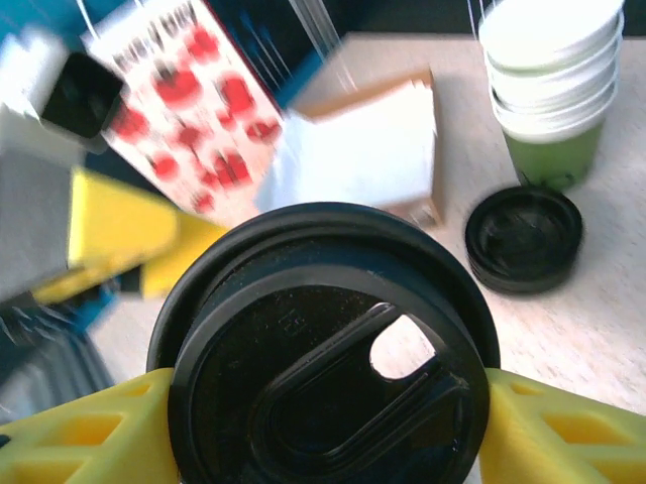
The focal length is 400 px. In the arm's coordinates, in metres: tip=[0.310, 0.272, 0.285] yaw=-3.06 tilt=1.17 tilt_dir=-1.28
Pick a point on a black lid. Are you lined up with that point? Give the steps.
Black lid: at (328, 343)
Spot straight below the gripper: (330, 392)
Offset right in the picture ≈ 0.007 m
Offset up in the picture ≈ 0.004 m
Picture right, in the arm's axes = (cos(yaw), sin(yaw)) = (cos(-3.06), sin(-3.06)) = (-0.997, -0.082)
Picture up, in the arm's axes = (-sin(yaw), cos(yaw)) = (0.082, -0.997)
Move = offset right × picture right + offset up × picture up = 0.007 × (-0.997, -0.082) + 0.004 × (0.082, -0.997) = (-0.007, -0.005) m
Target = tip + move = (0.310, 0.272) + (-0.007, -0.005) = (0.303, 0.267) m
Length of the move = √((-0.007)² + (-0.005)²) = 0.009 m
Lined up (within 0.02 m)? 0.009 < 0.02, so yes
